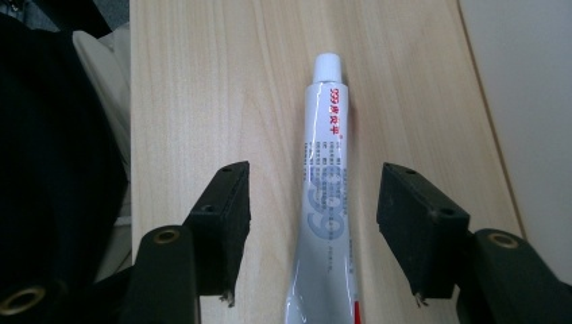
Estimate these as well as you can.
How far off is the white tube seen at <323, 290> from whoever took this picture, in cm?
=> 12.6 cm
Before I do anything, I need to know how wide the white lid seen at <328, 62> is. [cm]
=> 1.3 cm
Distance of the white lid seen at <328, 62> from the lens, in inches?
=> 6.0 in
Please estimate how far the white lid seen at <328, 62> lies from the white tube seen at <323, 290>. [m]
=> 0.110 m
